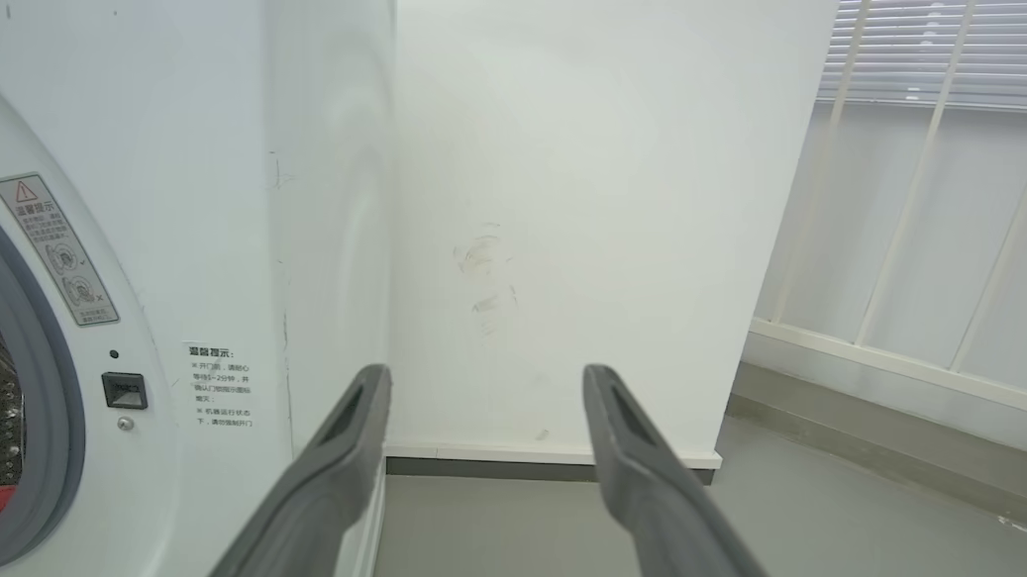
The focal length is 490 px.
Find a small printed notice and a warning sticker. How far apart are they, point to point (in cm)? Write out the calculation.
Small printed notice: at (219, 372), depth ≈ 26.3 cm
Warning sticker: at (26, 194), depth ≈ 24.2 cm
Offset in the image plane ≈ 13.1 cm
Depth offset = 26.3 - 24.2 = 2.1 cm
Distance = √(offset in the image plane² + depth offset²) = √(13.1² + 2.1²) = 13.3 cm
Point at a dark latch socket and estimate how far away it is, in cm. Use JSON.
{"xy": [122, 384], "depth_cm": 28.5}
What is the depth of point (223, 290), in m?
0.246
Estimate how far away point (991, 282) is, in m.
1.108
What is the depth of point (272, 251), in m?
0.243
